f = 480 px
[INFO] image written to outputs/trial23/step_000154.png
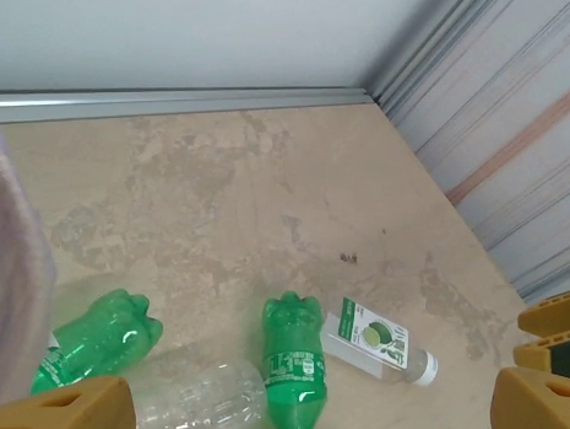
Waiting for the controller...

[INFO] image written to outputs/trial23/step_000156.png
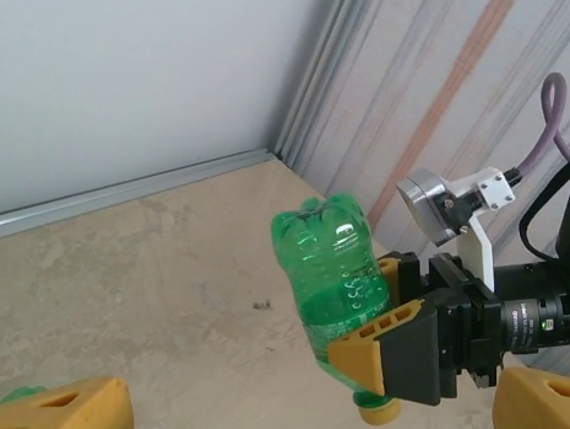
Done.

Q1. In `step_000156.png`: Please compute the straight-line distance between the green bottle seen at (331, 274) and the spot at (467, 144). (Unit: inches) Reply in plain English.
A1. Roughly 24.9 inches in a straight line.

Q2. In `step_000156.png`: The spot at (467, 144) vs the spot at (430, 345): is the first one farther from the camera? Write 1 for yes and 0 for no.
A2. 1

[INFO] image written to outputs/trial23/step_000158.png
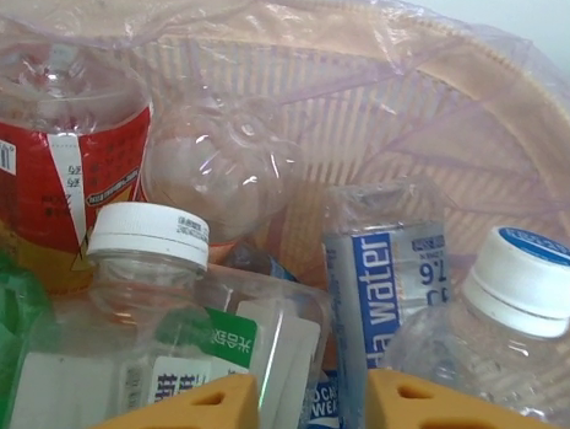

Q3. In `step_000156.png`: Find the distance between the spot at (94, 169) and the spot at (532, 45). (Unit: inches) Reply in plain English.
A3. Best guess: 28.9 inches.

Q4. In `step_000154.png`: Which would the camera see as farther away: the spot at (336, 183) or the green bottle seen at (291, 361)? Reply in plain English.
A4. The spot at (336, 183) is the more distant one.

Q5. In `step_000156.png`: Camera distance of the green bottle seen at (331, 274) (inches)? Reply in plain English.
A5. It's 11.6 inches away.

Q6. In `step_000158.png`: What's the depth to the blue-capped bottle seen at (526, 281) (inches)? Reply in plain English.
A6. It's about 5.1 inches away.

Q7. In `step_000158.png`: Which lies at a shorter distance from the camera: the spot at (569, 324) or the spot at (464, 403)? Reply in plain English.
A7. That's the spot at (464, 403).

